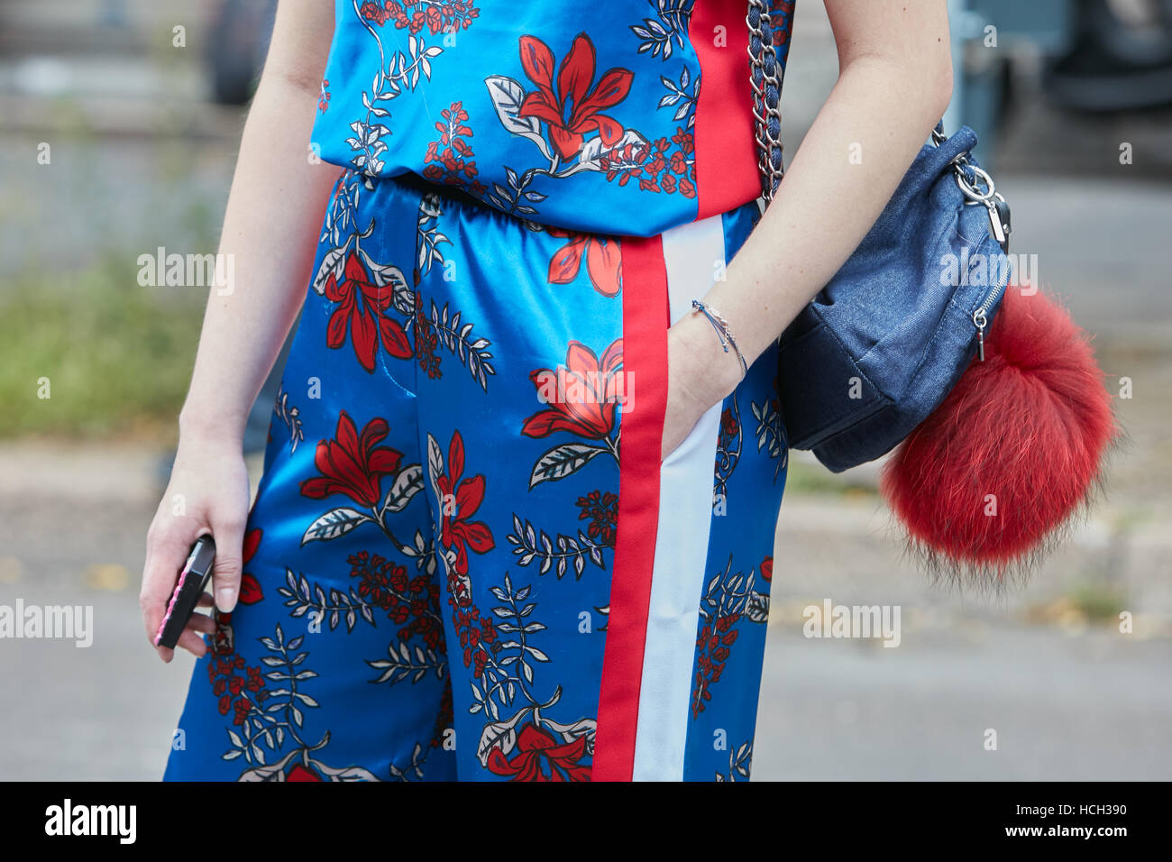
[request] In this image, is pixel (480, 280) over 60 centimetres away from the camera?
[reply] Yes.
[request] What depth would a depth sensor at the camera report for the red fur pom pom @ (1006, 447)?
[reply] 160 centimetres.
[request] what is distance between the beaded bracelet @ (721, 331) and the smartphone @ (187, 591)
[reply] 49 centimetres.
[request] Measure how far the red fur pom pom @ (1006, 447) and pixel (673, 347) are from each other.
[reply] 29 centimetres.
[request] In this photo, does the smartphone @ (187, 591) lie less than 300 centimetres from the point the shot was taken from?
[reply] Yes.
[request] distance from camera to the beaded bracelet @ (721, 331)?
[reply] 151 centimetres.
[request] Estimate the true distance between pixel (480, 280) and pixel (416, 588).
[reply] 28 centimetres.
